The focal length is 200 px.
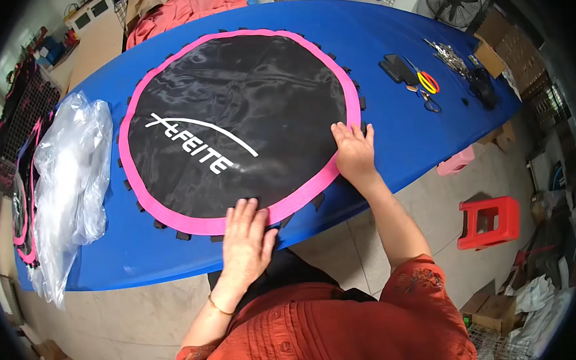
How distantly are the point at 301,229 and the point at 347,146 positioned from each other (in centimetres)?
21.1

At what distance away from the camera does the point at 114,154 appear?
0.440 metres

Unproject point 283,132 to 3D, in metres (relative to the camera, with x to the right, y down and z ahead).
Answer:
(-0.011, -0.116, 0.486)

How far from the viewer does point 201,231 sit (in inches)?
16.01

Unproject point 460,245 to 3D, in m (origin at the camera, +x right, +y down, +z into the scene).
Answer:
(1.440, 0.546, 1.160)

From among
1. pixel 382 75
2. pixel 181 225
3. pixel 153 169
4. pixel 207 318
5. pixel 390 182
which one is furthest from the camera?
pixel 382 75

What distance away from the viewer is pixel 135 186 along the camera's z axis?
0.415m

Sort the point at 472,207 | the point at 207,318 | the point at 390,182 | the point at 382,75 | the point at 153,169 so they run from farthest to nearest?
the point at 472,207
the point at 382,75
the point at 390,182
the point at 153,169
the point at 207,318

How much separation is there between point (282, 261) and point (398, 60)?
865 mm

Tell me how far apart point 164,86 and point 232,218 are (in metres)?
0.511

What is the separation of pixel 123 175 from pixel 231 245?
384mm

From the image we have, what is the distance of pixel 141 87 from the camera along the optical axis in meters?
0.508

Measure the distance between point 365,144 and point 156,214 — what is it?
19.69 inches

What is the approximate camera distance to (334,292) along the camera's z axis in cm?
40.2

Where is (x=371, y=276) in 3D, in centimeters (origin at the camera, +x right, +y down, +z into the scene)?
(52.3, 60.5, 109.3)

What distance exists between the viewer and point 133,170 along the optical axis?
426 millimetres

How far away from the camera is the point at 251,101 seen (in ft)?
1.677

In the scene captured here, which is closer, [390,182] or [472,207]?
[390,182]

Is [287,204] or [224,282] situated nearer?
[224,282]

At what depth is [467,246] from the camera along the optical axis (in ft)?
3.669

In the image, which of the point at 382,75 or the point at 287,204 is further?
the point at 382,75

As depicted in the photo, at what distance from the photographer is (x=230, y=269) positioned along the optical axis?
0.339 m

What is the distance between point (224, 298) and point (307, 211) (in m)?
0.250
